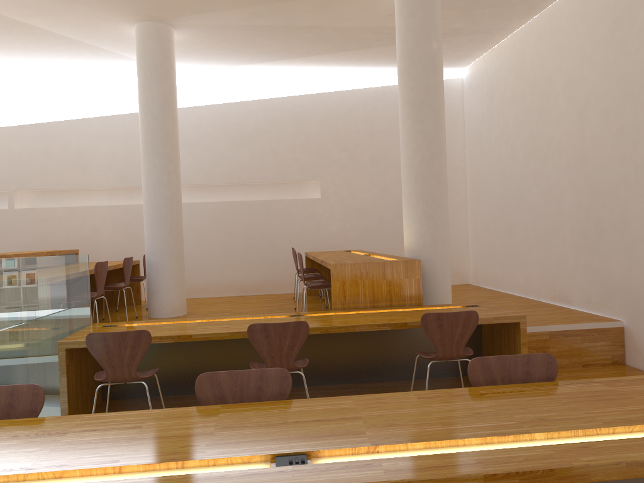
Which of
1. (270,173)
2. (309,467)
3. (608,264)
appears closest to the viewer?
(309,467)

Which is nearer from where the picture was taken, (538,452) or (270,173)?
(538,452)

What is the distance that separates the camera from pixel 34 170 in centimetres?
783

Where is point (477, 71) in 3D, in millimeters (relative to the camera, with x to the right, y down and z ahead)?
(2190, -2394, 7848)

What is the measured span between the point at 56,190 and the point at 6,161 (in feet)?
2.39

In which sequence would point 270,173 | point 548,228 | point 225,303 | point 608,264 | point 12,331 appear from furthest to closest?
point 270,173 → point 225,303 → point 548,228 → point 608,264 → point 12,331

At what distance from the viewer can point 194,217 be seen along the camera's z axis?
26.4ft

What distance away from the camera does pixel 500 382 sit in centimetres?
233

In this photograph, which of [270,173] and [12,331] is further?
[270,173]

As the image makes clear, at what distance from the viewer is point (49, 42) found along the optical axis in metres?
6.79

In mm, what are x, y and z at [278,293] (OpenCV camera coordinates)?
(-642, 762, 8190)

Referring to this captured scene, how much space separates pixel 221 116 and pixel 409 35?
3.74m

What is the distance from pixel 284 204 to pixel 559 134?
12.8ft

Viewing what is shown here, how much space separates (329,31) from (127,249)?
411 centimetres

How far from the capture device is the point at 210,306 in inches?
276

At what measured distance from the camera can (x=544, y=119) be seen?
6048mm

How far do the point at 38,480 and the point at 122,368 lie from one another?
1.91m

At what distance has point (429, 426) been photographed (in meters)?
1.80

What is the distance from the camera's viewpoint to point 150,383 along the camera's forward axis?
4396 millimetres

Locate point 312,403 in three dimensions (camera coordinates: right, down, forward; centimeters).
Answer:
(-4, 61, 209)

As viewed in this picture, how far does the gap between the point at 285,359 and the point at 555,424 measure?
6.57 ft

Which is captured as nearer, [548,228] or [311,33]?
[548,228]

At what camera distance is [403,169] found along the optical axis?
17.2 feet
